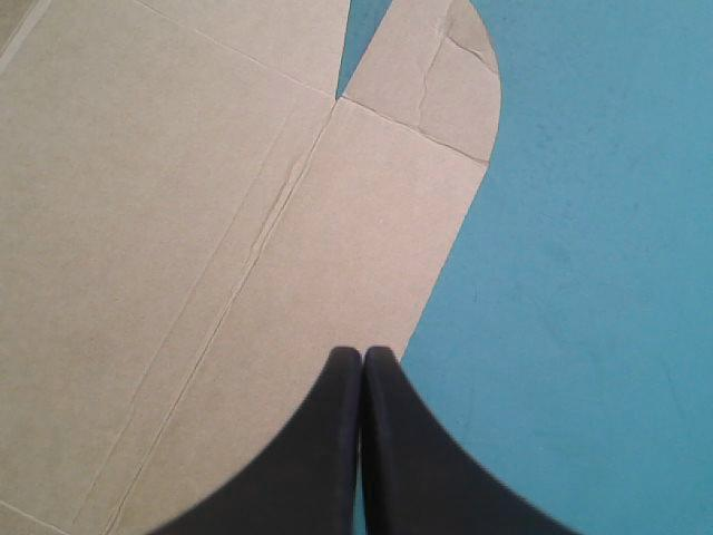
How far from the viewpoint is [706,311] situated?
0.319 meters

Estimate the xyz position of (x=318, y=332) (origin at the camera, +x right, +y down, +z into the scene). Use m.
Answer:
(-0.020, 0.050, 0.303)

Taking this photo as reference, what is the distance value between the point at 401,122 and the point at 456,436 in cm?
18.3

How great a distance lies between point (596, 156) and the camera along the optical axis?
0.337m

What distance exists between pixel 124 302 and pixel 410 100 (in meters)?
0.202

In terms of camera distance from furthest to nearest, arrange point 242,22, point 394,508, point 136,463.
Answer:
point 242,22 → point 136,463 → point 394,508

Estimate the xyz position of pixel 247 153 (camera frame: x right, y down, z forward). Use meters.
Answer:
(-0.063, -0.052, 0.324)

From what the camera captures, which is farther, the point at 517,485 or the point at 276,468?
the point at 517,485

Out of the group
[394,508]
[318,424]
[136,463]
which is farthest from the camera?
[136,463]

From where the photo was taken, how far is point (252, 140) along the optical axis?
1.067ft

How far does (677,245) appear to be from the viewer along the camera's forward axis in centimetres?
32.7

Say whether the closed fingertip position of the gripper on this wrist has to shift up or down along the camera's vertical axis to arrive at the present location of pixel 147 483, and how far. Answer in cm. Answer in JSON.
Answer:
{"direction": "down", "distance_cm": 9.0}

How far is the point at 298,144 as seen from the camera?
32.7 cm

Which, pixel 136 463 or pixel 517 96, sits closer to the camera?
pixel 136 463

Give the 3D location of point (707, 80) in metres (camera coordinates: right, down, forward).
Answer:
(0.225, -0.103, 0.354)

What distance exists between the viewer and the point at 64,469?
280 millimetres

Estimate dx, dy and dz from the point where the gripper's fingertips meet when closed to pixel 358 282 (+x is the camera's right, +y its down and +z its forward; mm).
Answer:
(0, -9, 188)

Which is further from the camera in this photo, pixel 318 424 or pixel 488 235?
pixel 488 235

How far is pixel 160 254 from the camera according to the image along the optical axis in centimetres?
30.7

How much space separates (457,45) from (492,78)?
0.031 m

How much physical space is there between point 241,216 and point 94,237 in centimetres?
8.1

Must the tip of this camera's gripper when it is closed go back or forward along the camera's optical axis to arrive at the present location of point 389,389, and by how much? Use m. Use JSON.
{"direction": "back", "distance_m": 0.025}

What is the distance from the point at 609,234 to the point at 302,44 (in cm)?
21.8

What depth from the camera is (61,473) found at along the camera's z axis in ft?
0.916

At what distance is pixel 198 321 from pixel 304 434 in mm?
231

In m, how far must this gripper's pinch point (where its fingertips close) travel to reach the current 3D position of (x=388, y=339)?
0.184

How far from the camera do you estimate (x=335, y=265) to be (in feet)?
1.023
